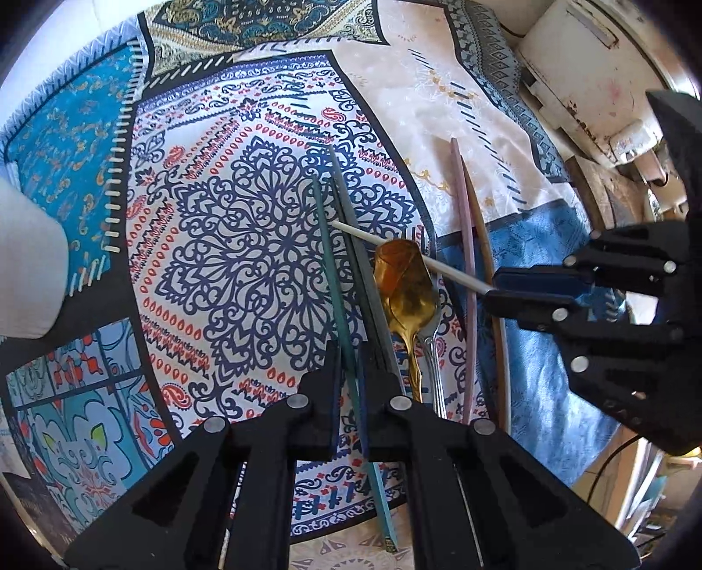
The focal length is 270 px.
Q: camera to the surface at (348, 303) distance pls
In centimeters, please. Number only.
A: 13.3
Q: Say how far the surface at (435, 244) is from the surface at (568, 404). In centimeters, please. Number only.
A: 18.5
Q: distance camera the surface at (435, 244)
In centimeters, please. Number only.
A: 15.0
